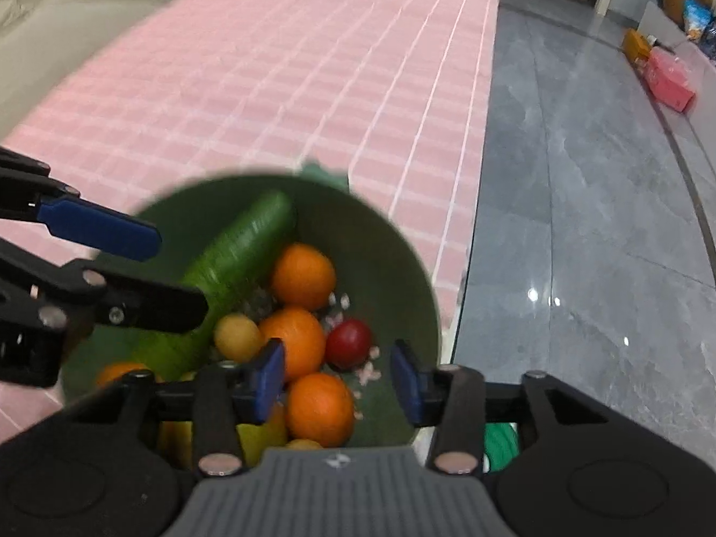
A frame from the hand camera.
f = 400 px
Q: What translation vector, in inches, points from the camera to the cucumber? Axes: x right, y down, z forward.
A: -2.3, 0.3, 8.4
